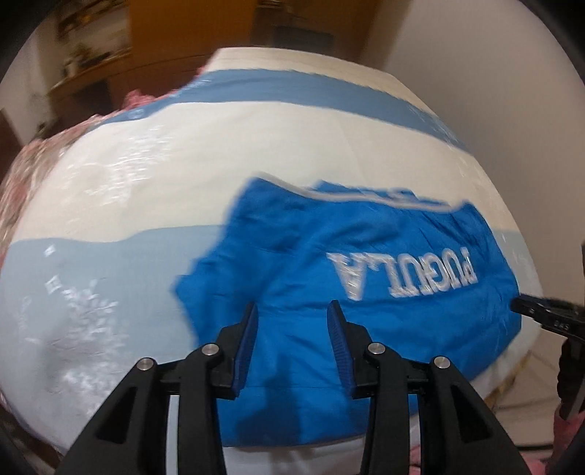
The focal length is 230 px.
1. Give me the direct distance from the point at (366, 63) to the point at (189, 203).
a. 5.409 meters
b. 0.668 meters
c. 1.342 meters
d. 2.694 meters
d
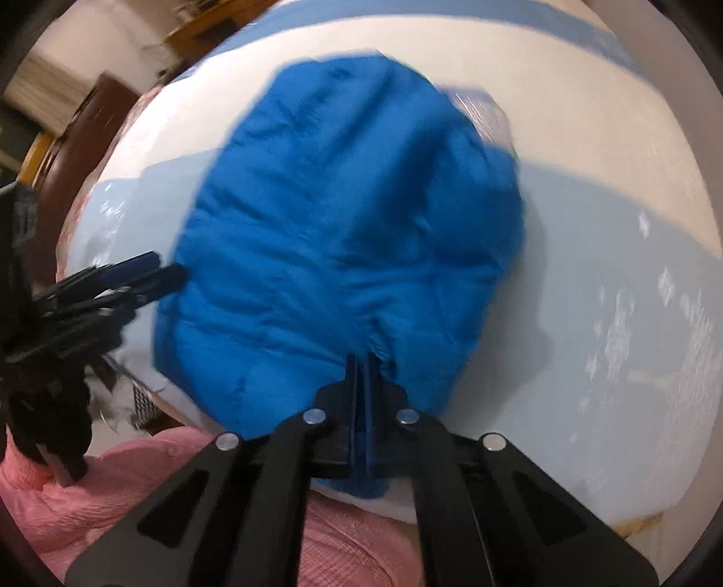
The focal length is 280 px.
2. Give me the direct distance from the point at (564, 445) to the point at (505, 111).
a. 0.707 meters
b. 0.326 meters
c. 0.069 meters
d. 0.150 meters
b
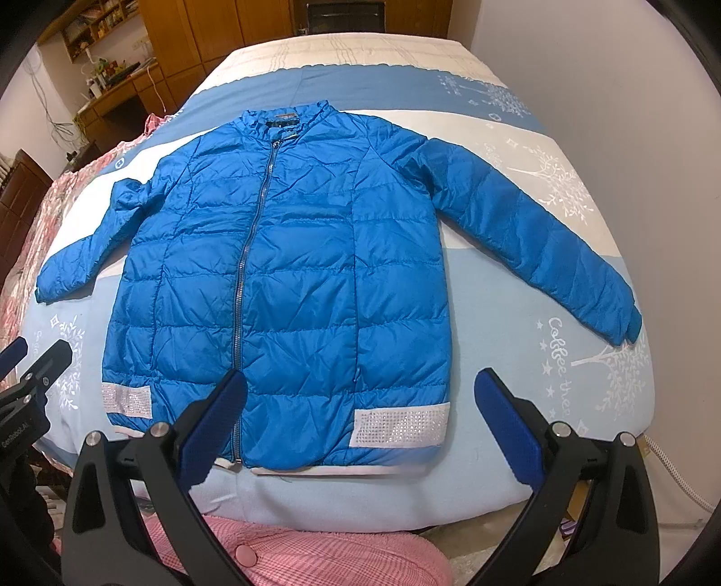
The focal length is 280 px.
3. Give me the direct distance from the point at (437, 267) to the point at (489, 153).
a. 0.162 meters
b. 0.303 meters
b
